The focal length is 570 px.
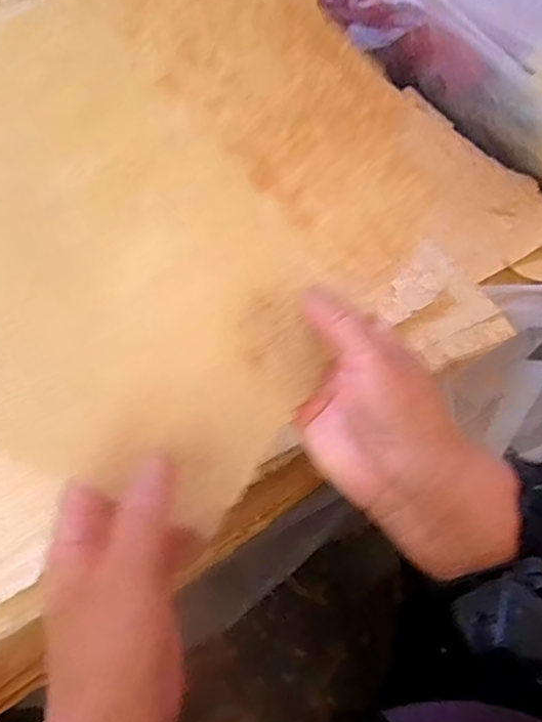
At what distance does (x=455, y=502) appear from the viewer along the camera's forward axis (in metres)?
0.279

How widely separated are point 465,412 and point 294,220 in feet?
0.765

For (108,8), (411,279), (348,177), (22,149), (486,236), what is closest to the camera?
(22,149)

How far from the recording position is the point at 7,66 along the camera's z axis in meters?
0.270

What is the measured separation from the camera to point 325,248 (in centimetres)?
34.9

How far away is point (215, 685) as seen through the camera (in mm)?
784

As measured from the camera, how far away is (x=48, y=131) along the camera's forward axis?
0.911 ft

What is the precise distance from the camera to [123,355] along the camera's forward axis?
0.961 feet

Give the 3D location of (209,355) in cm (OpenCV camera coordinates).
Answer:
(-3.5, -0.3, 31.7)

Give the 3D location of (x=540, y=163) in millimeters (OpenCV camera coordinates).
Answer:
(273, -201, 600)

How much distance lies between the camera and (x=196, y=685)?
77.6 cm

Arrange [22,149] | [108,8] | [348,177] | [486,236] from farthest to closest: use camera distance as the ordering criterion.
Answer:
[486,236]
[348,177]
[108,8]
[22,149]

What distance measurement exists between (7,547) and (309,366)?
0.220 metres

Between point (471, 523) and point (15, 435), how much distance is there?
0.217 metres

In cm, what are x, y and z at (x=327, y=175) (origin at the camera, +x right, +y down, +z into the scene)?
(3.5, -11.7, 36.2)

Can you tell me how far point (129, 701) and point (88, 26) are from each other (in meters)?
0.326

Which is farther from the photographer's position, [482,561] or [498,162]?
[498,162]

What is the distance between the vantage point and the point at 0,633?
0.323m

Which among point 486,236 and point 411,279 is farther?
point 486,236

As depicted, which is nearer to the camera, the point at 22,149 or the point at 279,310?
the point at 22,149

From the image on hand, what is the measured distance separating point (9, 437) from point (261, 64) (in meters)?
0.262

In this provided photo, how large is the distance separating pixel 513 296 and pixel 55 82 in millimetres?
391

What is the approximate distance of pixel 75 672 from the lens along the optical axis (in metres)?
0.232
